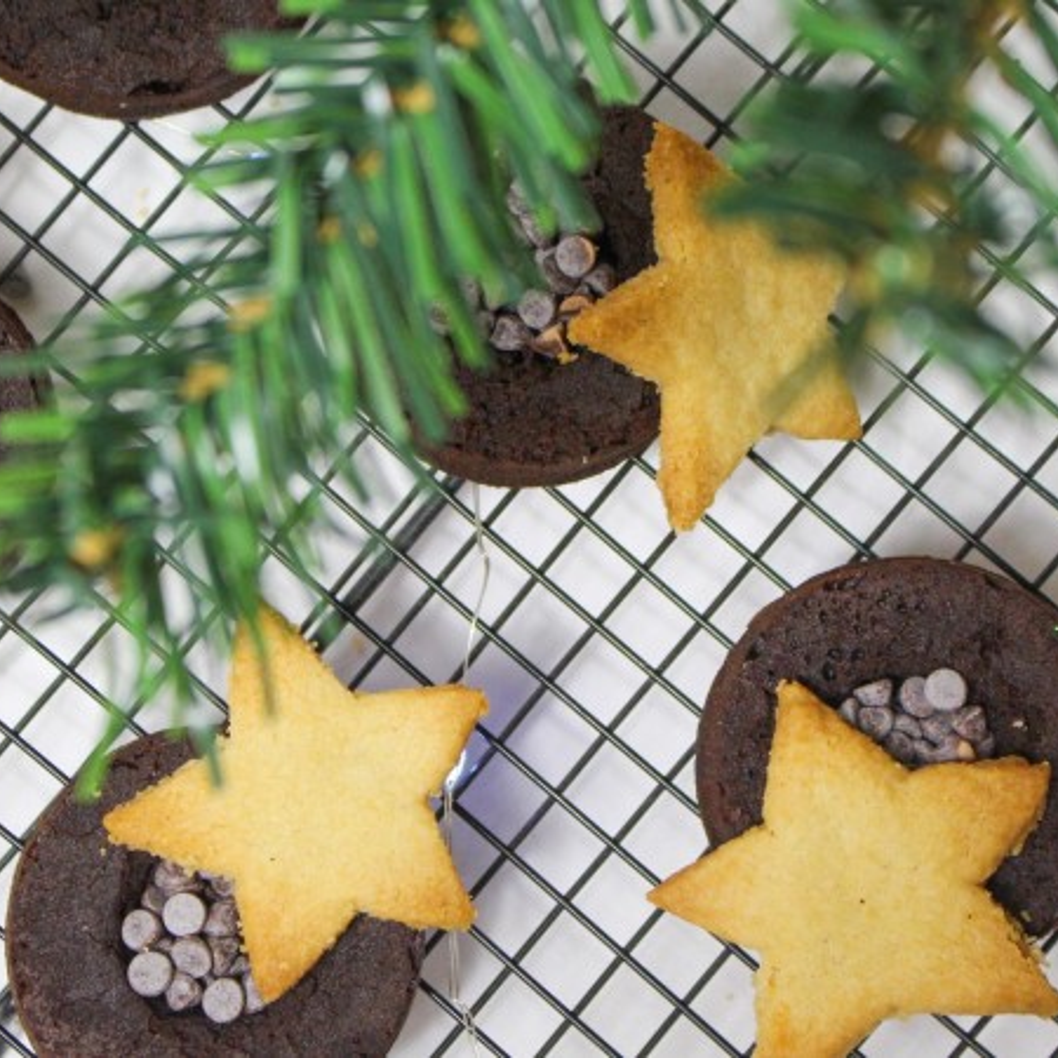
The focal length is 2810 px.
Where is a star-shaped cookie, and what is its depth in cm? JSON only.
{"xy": [720, 332], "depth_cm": 42.1}
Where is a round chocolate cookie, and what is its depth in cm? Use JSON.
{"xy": [913, 643], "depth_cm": 43.3}
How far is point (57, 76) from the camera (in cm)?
43.5
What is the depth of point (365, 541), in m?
0.45
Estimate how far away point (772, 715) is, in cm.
43.4
